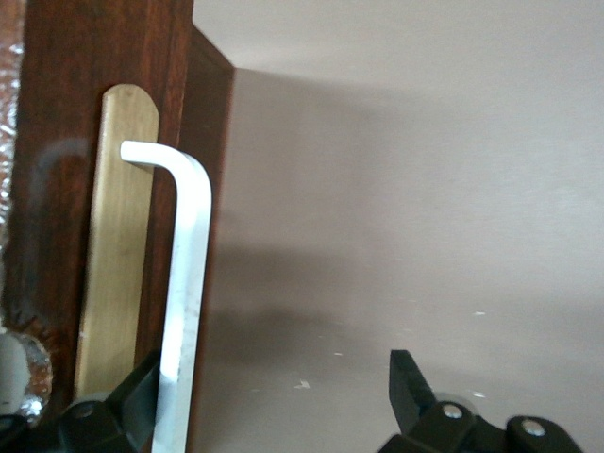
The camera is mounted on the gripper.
What's the move from fingertips to the handle near (190, 273), per gripper axis, in centimeters?
left by 3.0; up by 5.0; back by 3.3

